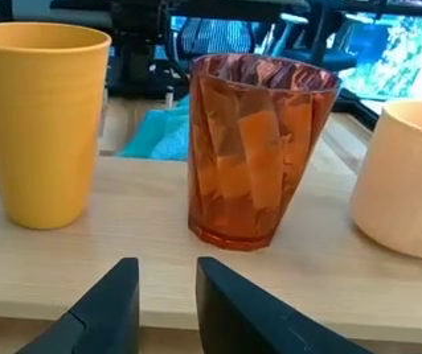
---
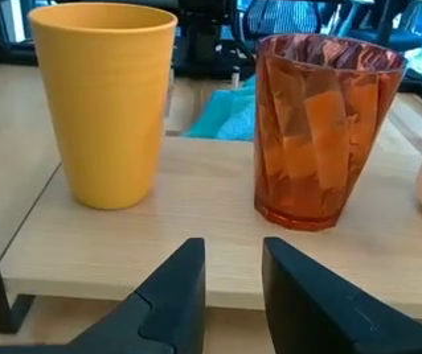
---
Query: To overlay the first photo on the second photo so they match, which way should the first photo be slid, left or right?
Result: Right.
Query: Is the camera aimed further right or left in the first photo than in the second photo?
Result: Right.
